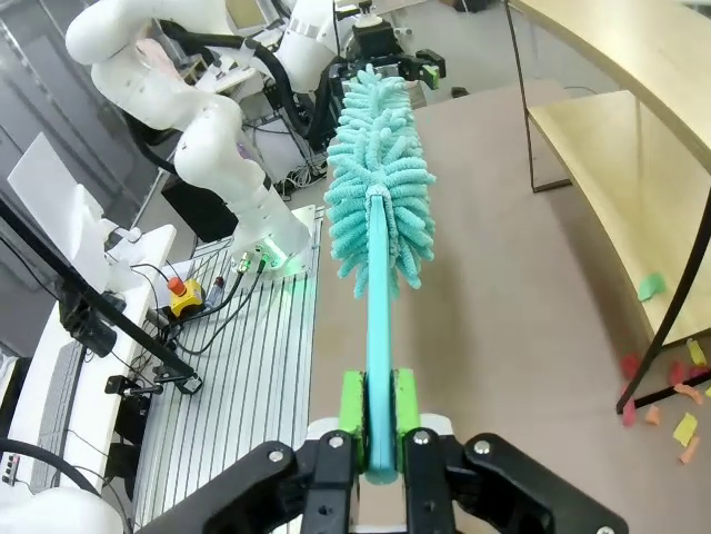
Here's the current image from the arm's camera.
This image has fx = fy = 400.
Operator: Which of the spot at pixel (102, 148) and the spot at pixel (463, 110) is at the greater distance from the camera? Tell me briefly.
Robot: The spot at pixel (102, 148) lies farther out.
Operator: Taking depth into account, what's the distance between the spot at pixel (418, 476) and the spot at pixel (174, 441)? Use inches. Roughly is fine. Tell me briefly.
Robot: Estimated: 33 inches.
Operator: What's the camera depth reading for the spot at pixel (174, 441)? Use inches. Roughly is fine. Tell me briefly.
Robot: It's about 30 inches away.
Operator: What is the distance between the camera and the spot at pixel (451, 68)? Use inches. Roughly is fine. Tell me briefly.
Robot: Depth: 114 inches.
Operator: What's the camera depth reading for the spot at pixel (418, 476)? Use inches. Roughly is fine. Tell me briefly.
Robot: Maybe 3 inches.
